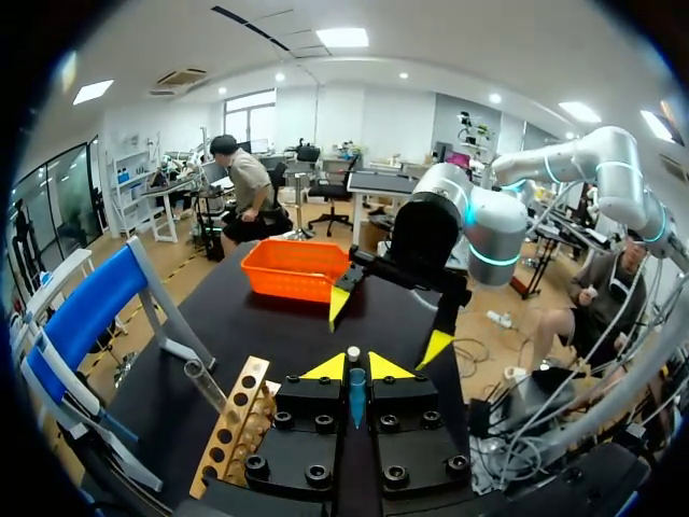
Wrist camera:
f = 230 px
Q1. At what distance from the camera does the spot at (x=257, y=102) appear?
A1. 4.22 metres or so.

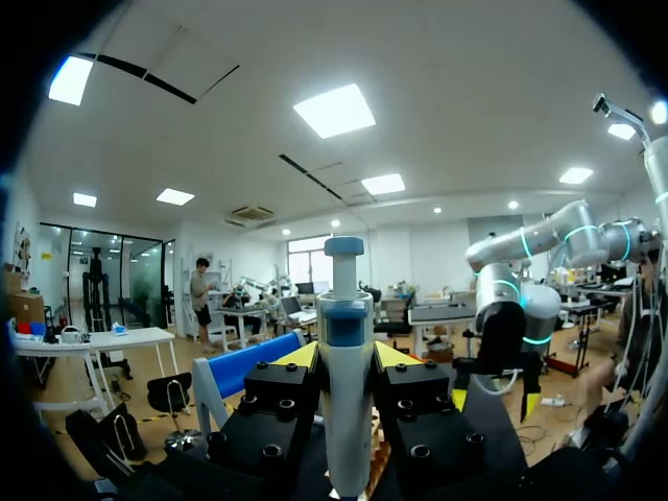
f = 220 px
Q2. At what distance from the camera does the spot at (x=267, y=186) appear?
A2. 3.13 metres or so.

